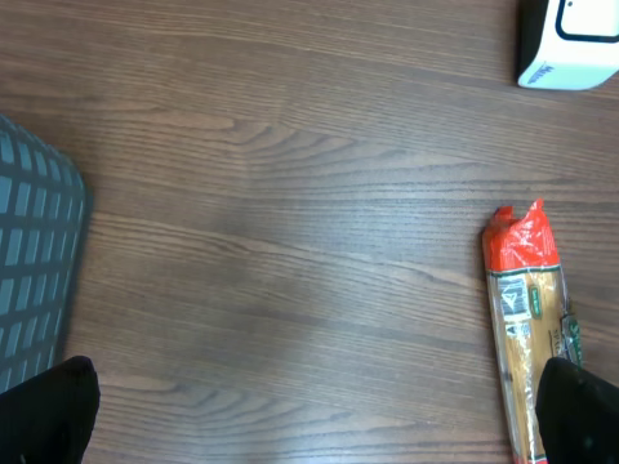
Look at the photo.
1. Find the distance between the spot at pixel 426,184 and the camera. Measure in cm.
The z-distance from the camera to the spot at pixel 426,184 is 45.0cm.
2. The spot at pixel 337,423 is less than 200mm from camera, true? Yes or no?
no
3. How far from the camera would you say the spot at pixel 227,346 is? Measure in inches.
In camera coordinates, the spot at pixel 227,346 has a depth of 17.3in.
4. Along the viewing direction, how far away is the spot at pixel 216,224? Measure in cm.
The distance between the lens and the spot at pixel 216,224 is 44.6cm.
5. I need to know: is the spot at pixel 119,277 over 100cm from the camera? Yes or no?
no
